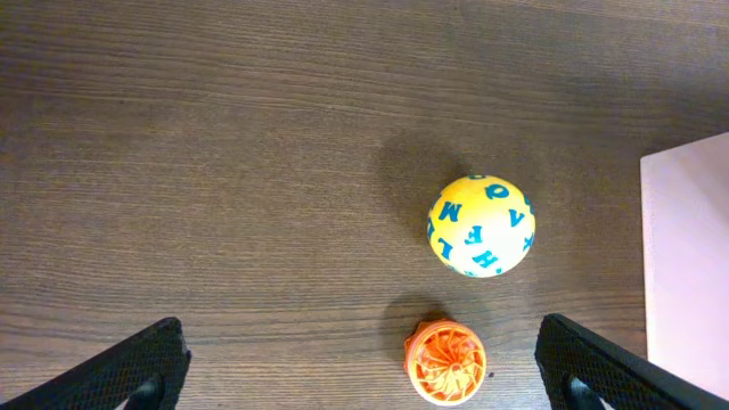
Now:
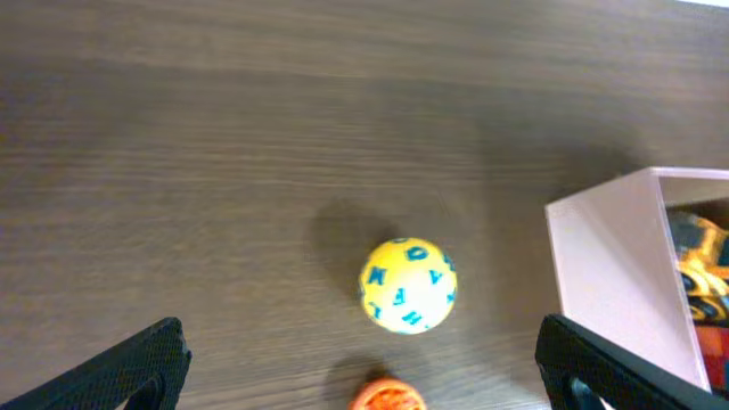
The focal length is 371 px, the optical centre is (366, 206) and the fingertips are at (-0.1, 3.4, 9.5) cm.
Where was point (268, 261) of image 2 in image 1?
[331, 189]
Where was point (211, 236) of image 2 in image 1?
[275, 158]
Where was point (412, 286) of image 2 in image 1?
[489, 225]
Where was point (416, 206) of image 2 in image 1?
[493, 145]
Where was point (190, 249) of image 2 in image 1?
[255, 170]
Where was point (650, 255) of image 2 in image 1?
out of view
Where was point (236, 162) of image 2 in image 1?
[304, 83]
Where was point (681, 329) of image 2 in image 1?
out of view
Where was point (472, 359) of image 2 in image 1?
[537, 312]
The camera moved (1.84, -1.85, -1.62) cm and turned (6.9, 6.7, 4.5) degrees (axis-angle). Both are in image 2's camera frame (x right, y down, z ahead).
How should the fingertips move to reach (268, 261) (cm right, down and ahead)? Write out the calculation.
In image 1: (331, 189)
Lens distortion: small
Corrected for the turn = (331, 189) rotated by (-6.9, -6.7, -4.5) degrees = (287, 238)
Disparity in y = 238 - 261 = -23 px
Pixels from centre = 238 - 206 = 32 px
Depth = (focal length * move down - pixels from centre * move ahead) / disparity = (371 * (-1.85) - 32 * (-1.62)) / (-23) = (-686.35 - (-51.84)) / (-23) = -634.51 / (-23) = 27.6 cm
Right of the camera = (x - centre x) * depth / focal length = (268 - 366) * 27.6 / 371 = -7.3 cm
Down from the camera = (y - centre y) * depth / focal length = (261 - 206) * 27.6 / 371 = 4.1 cm
From the fingertips = (right, down, depth) - fingertips = (-7.3, 4.1, 27.6) - (-0.1, 3.4, 9.5) = (-7.2, 0.7, 18.1) cm
Between the fingers? no
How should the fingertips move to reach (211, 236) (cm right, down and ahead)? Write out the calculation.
In image 1: (275, 158)
Lens distortion: small
Corrected for the turn = (275, 158) rotated by (-6.9, -6.7, -4.5) degrees = (226, 211)
Disparity in y = 211 - 236 = -25 px
Pixels from centre = 211 - 206 = 5 px
Depth = (focal length * move down - pixels from centre * move ahead) / disparity = (371 * (-1.85) - 5 * (-1.62)) / (-25) = (-686.35 - (-8.1)) / (-25) = -678.25 / (-25) = 27.1 cm
Right of the camera = (x - centre x) * depth / focal length = (211 - 366) * 27.1 / 371 = -11.3 cm
Down from the camera = (y - centre y) * depth / focal length = (236 - 206) * 27.1 / 371 = 2.2 cm
From the fingertips = (right, down, depth) - fingertips = (-11.3, 2.2, 27.1) - (-0.1, 3.4, 9.5) = (-11.2, -1.2, 17.6) cm
Between the fingers? no
